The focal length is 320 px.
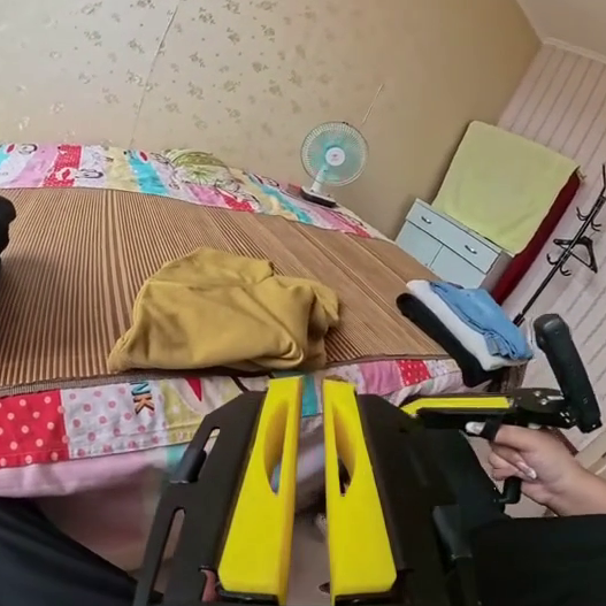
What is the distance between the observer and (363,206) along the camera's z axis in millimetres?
2564

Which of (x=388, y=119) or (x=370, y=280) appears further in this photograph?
(x=388, y=119)

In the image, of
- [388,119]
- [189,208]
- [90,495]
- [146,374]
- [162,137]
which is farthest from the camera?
[388,119]

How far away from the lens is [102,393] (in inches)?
12.59

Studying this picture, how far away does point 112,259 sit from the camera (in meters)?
0.58

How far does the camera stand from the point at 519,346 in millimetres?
806

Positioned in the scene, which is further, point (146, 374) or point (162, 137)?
point (162, 137)

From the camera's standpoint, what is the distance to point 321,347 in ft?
1.67

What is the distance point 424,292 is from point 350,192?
1.69 m

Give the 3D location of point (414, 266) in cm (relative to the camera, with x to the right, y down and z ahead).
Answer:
(50.6, -18.3, 145.9)

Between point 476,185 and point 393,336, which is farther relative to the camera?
point 476,185

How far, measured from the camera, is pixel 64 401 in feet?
0.95

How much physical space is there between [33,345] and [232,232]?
2.252ft

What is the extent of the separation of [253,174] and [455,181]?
67.09 inches

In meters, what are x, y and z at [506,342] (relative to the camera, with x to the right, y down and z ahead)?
(0.562, 0.082, 0.791)

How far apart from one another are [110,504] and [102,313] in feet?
0.89

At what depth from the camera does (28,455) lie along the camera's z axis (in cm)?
23.4

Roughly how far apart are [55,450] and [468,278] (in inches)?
101.52

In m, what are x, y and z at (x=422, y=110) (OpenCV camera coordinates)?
(0.881, -1.541, 2.262)

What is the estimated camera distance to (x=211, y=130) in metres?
1.75

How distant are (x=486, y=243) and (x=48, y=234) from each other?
2537 mm

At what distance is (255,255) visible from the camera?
2.855 feet

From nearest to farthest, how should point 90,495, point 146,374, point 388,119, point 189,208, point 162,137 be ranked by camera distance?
point 90,495 < point 146,374 < point 189,208 < point 162,137 < point 388,119
